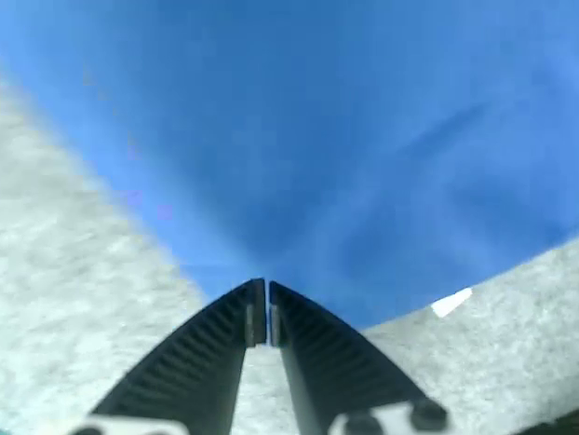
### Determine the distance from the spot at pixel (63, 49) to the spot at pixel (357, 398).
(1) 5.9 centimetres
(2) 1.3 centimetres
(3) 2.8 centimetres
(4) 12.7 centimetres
(4)

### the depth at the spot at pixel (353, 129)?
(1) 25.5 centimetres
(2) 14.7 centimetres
(2)

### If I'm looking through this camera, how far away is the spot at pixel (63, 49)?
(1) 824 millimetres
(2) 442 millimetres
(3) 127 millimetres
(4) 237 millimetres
(3)

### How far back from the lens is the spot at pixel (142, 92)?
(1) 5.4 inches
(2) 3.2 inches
(1)

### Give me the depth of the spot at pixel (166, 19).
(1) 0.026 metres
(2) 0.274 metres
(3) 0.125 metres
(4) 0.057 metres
(3)

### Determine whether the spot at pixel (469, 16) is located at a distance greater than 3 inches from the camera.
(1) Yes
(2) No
(1)

